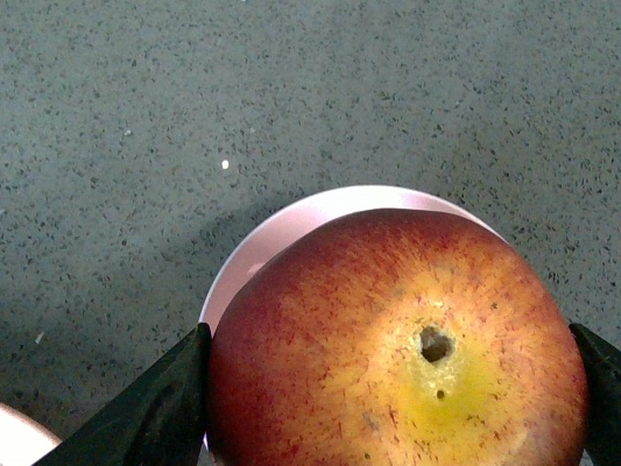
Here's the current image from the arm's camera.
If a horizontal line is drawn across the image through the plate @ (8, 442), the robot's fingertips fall above it.
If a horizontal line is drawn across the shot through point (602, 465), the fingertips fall above it.
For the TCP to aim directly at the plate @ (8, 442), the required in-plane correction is 11.3 cm left and 5.7 cm down.
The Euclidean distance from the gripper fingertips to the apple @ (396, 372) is 2.7 cm.
